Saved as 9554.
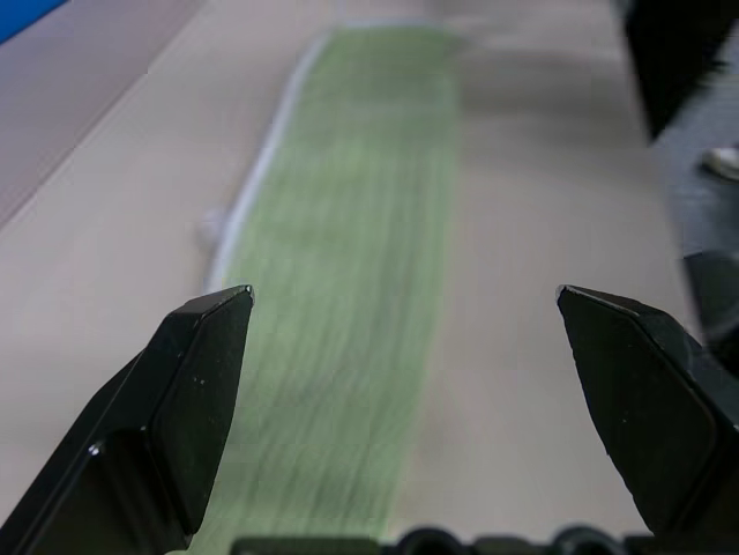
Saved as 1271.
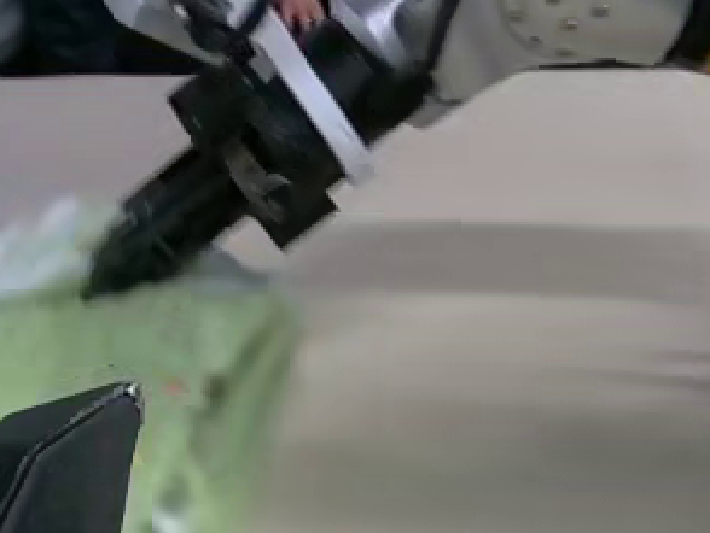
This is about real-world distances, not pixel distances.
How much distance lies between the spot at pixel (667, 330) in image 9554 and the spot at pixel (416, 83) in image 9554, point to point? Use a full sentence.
A string stretched from the spot at pixel (667, 330) in image 9554 to the spot at pixel (416, 83) in image 9554 would measure 29.6 cm.
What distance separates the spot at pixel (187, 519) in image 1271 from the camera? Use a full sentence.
The z-distance from the camera to the spot at pixel (187, 519) in image 1271 is 32.3 cm.
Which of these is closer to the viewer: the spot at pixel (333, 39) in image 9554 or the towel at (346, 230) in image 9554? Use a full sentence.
Comparing the spot at pixel (333, 39) in image 9554 and the towel at (346, 230) in image 9554, the smaller distance from the camera belongs to the towel at (346, 230) in image 9554.
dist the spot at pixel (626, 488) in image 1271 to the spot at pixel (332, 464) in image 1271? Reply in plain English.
Straight-line distance, the spot at pixel (626, 488) in image 1271 to the spot at pixel (332, 464) in image 1271: 10.7 cm.
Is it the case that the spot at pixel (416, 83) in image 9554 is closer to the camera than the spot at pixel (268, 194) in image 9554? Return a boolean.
false
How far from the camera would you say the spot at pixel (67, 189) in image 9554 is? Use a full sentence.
The distance between the lens and the spot at pixel (67, 189) in image 9554 is 27.7 cm.
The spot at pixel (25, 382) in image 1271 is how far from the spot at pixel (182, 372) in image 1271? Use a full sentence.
The Euclidean distance from the spot at pixel (182, 372) in image 1271 to the spot at pixel (25, 382) in image 1271 measures 5.4 cm.
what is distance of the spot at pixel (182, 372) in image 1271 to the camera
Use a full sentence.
The photo places the spot at pixel (182, 372) in image 1271 at a depth of 34.0 cm.
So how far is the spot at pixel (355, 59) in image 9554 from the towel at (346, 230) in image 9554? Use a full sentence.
The distance from the spot at pixel (355, 59) in image 9554 to the towel at (346, 230) in image 9554 is 18.2 cm.
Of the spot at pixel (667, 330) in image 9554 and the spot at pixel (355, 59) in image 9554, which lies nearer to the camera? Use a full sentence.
Checking the spot at pixel (667, 330) in image 9554 against the spot at pixel (355, 59) in image 9554, the one with less depth is the spot at pixel (667, 330) in image 9554.
